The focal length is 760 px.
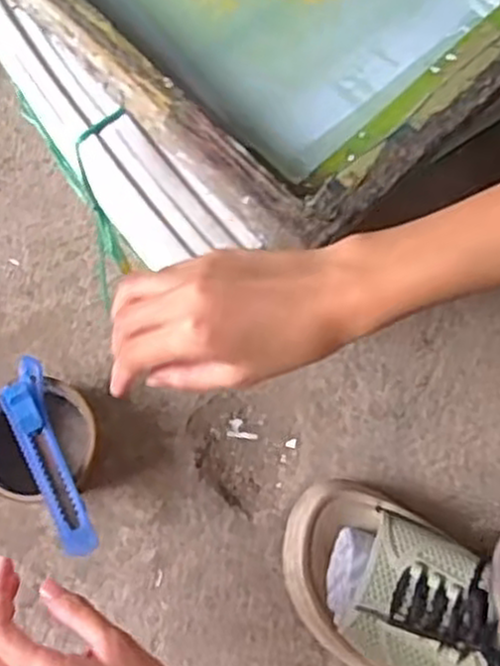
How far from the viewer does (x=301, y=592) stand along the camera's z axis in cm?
53.3

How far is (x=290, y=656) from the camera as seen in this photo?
549mm

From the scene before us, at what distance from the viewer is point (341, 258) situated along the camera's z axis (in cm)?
37.9

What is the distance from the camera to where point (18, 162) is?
0.603 metres

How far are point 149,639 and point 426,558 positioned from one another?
0.625 feet

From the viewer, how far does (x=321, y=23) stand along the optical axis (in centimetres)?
51.0

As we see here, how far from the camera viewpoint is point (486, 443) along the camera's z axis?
610 mm

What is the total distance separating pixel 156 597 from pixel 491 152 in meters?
0.485

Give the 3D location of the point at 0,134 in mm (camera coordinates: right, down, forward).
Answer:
(-210, -168, 607)

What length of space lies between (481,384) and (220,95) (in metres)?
0.304

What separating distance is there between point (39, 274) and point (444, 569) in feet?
1.154

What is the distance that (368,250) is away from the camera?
0.376 m

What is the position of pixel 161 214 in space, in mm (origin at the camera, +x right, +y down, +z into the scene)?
(-57, -76, 472)

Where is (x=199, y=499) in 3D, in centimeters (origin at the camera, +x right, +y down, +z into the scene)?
(-3.9, 11.8, 56.4)

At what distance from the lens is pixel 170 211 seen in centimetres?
47.1

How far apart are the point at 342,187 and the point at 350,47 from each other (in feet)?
0.407

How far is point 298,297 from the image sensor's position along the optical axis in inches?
14.64
